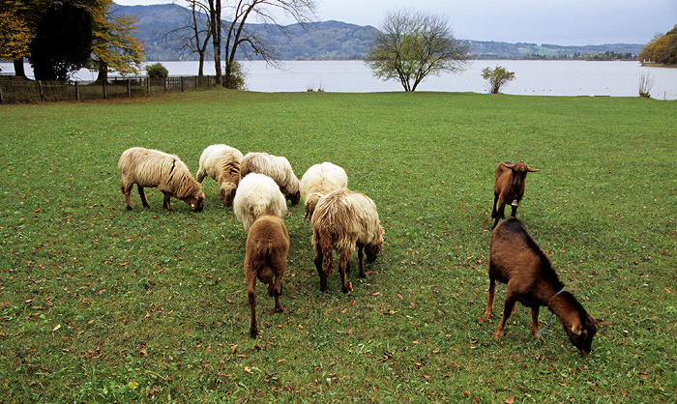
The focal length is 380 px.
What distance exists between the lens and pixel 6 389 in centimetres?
475

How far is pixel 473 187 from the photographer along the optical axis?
13734 mm

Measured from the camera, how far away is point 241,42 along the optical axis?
49.0 metres

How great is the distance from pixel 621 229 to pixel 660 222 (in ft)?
4.81

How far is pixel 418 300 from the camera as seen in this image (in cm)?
705

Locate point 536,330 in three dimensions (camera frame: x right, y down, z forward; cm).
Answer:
(298, 193, 579)

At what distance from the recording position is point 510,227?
610 centimetres

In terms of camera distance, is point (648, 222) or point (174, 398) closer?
point (174, 398)

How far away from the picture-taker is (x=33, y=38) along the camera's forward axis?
29.8 meters

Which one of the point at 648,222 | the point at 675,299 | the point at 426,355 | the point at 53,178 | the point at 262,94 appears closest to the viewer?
the point at 426,355

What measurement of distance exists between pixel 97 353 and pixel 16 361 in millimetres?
960

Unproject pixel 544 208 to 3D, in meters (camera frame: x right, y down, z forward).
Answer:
(6.25, 0.19, 11.67)

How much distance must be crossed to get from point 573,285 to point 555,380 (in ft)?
9.85

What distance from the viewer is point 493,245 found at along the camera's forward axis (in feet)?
20.1

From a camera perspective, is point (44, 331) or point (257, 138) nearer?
point (44, 331)

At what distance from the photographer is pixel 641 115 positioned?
30.3 meters

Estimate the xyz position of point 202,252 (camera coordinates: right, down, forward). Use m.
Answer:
(-3.05, 1.14, 8.60)

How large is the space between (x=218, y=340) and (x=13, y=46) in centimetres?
3524

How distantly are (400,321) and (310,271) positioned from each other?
92.6 inches

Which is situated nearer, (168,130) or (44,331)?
(44,331)

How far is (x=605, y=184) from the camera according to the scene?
14.0 m

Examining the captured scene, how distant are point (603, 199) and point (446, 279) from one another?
8.09m

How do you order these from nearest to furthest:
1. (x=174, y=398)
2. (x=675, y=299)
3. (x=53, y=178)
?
(x=174, y=398)
(x=675, y=299)
(x=53, y=178)
